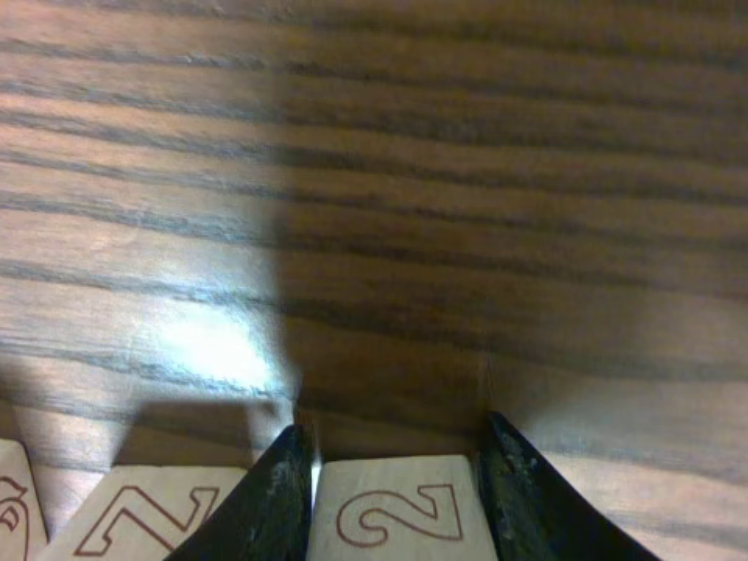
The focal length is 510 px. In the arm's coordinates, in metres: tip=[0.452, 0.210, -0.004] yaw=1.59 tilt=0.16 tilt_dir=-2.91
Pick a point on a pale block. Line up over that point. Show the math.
Pale block: pixel (148, 505)
Spot straight below the gripper: (380, 463)
Error right in the picture ≈ -0.040 m
Error up in the picture ≈ -0.003 m
Picture right, in the arm's axes = (cos(yaw), sin(yaw)) = (cos(1.59), sin(1.59)) = (-0.019, 1.000)
Picture up, in the arm's axes = (-sin(yaw), cos(yaw)) = (-1.000, -0.019)
Move = error right × picture right + error up × picture up = -0.040 × (-0.019, 1.000) + (-0.003) × (-1.000, -0.019) = (0.004, -0.040) m
Goal = tip + move = (0.452, 0.210) + (0.004, -0.040) = (0.456, 0.170) m
Distance to move = √(0.004² + (-0.040)²) = 0.040 m
Lined up to begin with (within 0.02 m)? 0.040 ≥ 0.02, so no
